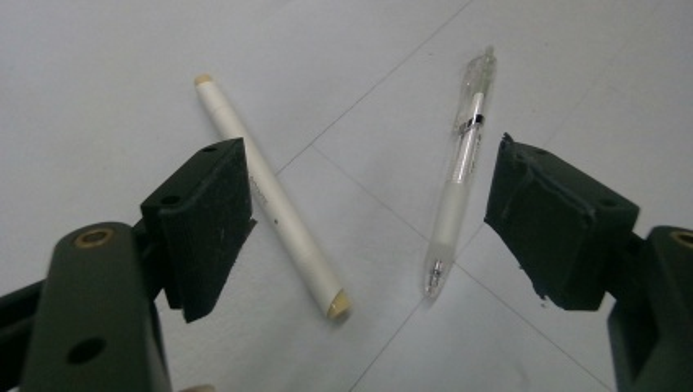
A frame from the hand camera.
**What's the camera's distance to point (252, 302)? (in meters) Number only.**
0.156

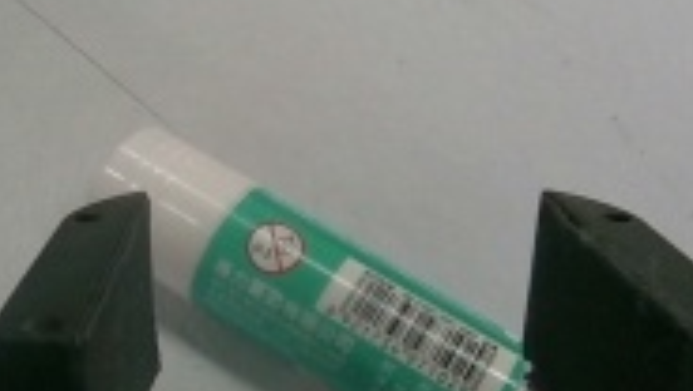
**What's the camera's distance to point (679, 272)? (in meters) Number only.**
0.083

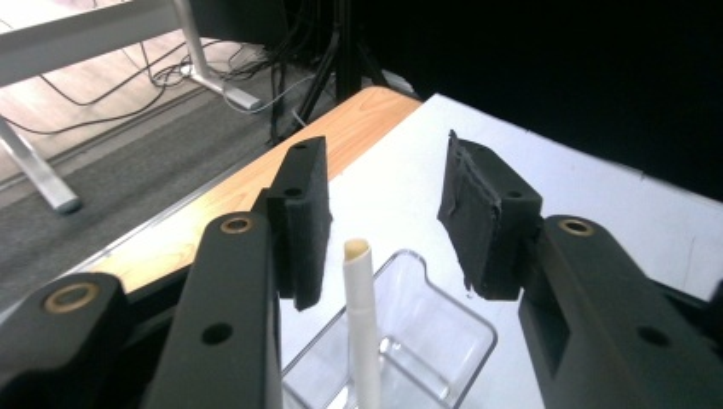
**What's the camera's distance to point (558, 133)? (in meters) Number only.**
1.089

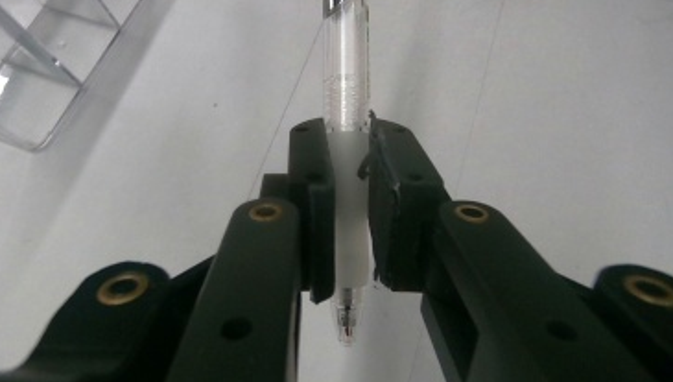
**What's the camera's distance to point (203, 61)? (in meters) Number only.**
0.218

